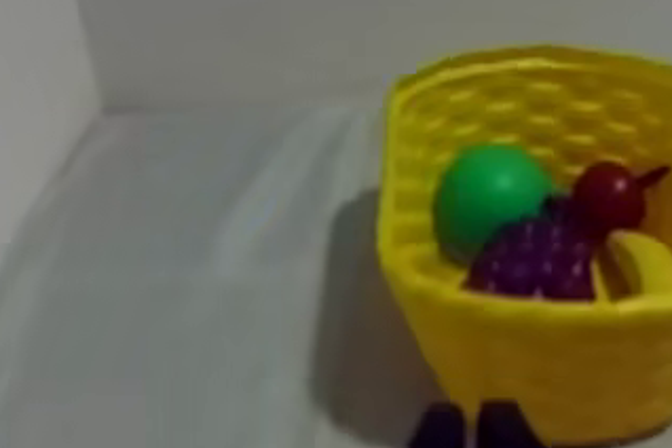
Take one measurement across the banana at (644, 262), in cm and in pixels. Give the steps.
Real span ≈ 3.3 cm
Endpoints: (619, 274), (671, 251)
Span in the image = √((671 - 619)² + (274 - 251)²) = 57 px
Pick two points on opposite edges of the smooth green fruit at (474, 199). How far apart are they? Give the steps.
Real span ≈ 7.3 cm
Endpoints: (435, 227), (534, 158)
Span in the image = √((534 - 435)² + (227 - 158)²) = 121 px
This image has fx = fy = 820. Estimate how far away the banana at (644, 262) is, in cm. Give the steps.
Depth = focal length × real span / span in the image = 820 × 3.3 / 57 = 47.5 cm
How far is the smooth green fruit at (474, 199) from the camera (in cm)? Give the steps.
Depth = focal length × real span / span in the image = 820 × 7.3 / 121 = 49.5 cm
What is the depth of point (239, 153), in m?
0.65
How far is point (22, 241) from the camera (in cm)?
57.6
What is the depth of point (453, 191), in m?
0.48
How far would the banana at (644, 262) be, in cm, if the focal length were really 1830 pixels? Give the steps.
Depth = focal length × real span / span in the image = 1830 × 3.3 / 57 = 105.9 cm
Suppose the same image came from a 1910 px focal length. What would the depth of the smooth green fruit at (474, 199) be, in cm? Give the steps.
Depth = focal length × real span / span in the image = 1910 × 7.3 / 121 = 115.2 cm
